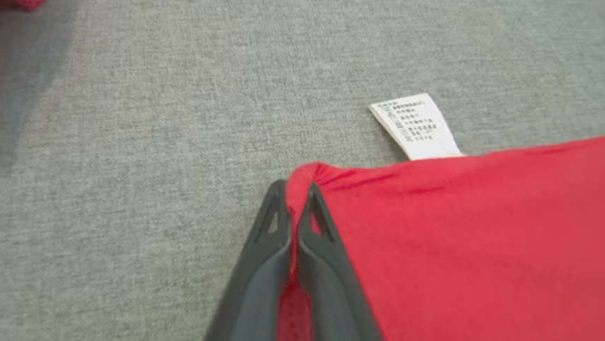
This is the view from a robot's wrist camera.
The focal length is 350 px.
(1) From the camera, how far is point (531, 12)?
(A) 176 mm
(B) 110 mm
Solution: (A)
(2) From the camera, how far is point (337, 214)?
(A) 111 mm
(B) 52 mm
Solution: (A)
(3) From the camera, how far is point (97, 249)?
(A) 98 mm
(B) 210 mm
Solution: (A)
(4) From the camera, how far is point (209, 184)?
(A) 69 mm
(B) 111 mm
(C) 43 mm
Solution: (B)
(5) From the camera, how far is point (154, 205)?
(A) 779 mm
(B) 400 mm
(C) 205 mm
(D) 106 mm
Solution: (D)
(6) From the camera, how far is point (343, 264)?
(A) 40 mm
(B) 21 mm
(C) 11 mm
(D) 76 mm
Solution: (D)
